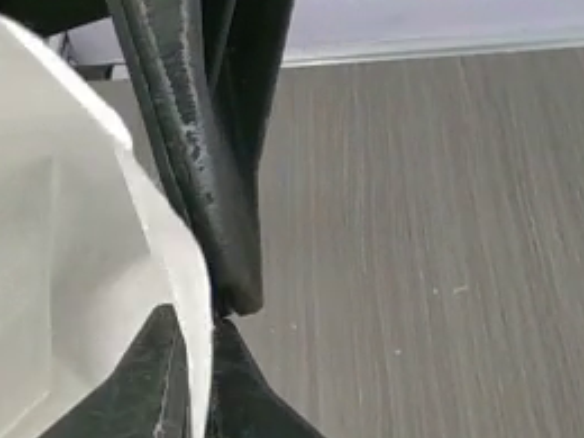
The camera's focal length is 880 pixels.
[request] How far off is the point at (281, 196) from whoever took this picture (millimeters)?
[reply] Estimated at 692 millimeters.
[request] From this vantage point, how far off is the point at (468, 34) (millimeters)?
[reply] It's roughly 848 millimeters from the lens.
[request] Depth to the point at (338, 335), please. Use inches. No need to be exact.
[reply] Close to 24 inches.
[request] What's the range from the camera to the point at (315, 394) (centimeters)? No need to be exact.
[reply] That's 57 centimeters.
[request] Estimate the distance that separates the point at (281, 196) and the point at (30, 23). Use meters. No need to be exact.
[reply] Best guess: 0.51 meters.
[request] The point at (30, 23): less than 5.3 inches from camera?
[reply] Nope.
